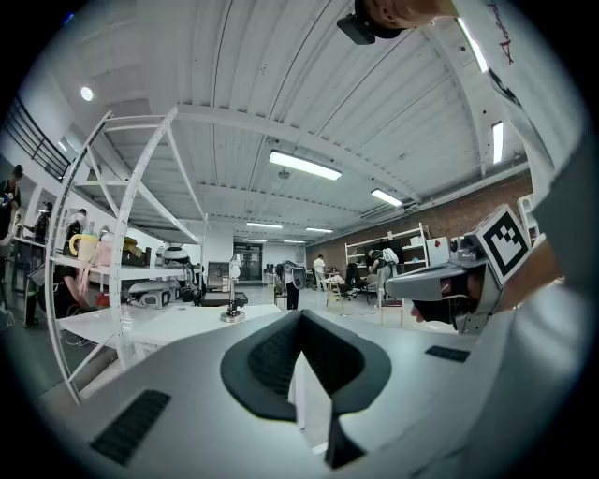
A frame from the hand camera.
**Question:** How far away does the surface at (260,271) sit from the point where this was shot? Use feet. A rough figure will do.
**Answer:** 19 feet

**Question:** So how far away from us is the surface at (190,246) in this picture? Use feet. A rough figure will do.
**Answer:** 16 feet

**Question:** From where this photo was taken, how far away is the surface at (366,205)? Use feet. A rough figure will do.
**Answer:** 13 feet

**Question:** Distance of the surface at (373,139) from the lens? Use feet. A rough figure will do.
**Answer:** 6 feet

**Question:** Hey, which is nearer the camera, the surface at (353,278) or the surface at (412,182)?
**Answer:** the surface at (412,182)

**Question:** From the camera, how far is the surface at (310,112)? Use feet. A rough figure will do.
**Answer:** 5 feet

